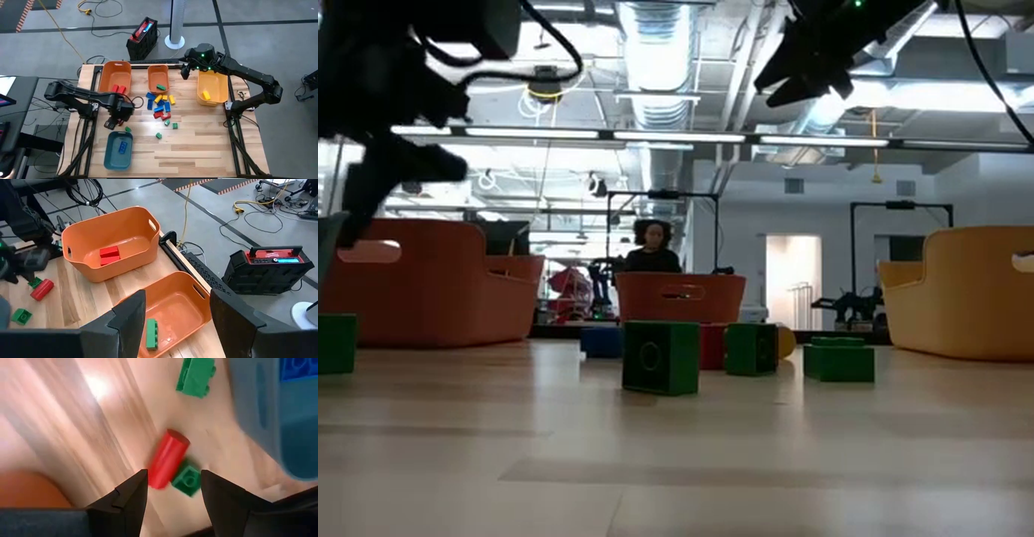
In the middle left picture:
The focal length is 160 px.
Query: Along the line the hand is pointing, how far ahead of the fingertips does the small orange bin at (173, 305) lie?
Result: I'd say 11.1 inches.
